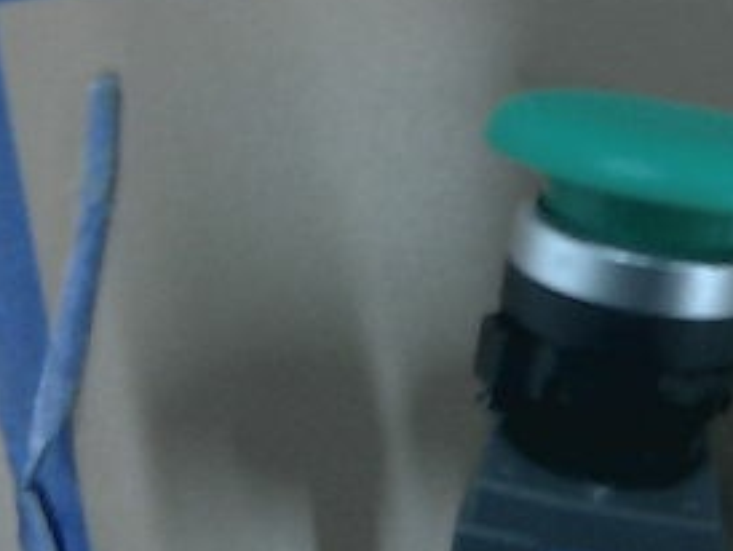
### Please determine how far apart point <605, 520> and point <664, 135> are. [inches]
1.7

### Report the depth value at point <517, 381>. [inches]
5.5

### What is the distance between the camera and point <218, 295>, in inches?
7.0

